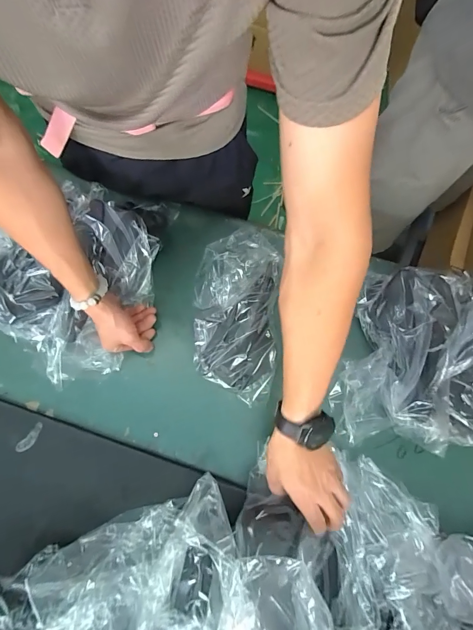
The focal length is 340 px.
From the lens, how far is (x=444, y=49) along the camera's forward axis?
1.644 feet

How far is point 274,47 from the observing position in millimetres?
224

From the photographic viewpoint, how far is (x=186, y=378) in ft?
1.942

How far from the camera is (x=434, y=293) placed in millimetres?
544

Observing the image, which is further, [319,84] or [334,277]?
[334,277]

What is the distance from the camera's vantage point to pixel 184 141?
0.498m

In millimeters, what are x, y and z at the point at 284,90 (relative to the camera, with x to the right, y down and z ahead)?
(33, -154, 232)

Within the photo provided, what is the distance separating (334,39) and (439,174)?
54.0 centimetres

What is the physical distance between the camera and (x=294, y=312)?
13.81 inches

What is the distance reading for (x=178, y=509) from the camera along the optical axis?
1.640 ft

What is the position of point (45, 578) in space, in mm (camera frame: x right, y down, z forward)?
(-236, 327, 418)

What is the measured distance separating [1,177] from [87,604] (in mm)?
476

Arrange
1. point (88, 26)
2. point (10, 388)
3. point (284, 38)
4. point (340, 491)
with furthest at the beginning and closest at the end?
point (10, 388) > point (340, 491) > point (88, 26) > point (284, 38)

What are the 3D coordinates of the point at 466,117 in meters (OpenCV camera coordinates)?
(0.369, -0.317, 0.542)

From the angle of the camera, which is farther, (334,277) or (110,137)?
(110,137)

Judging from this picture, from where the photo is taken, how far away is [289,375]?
38.9 centimetres

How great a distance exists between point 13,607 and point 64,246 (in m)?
0.422

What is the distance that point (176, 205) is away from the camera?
2.171 ft

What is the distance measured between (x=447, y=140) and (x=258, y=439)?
599mm

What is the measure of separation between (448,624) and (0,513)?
0.615 meters

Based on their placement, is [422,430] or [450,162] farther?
[450,162]

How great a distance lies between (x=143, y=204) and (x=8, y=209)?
0.310 meters

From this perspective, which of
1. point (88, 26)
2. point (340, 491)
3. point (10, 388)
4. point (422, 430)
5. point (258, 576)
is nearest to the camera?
point (88, 26)
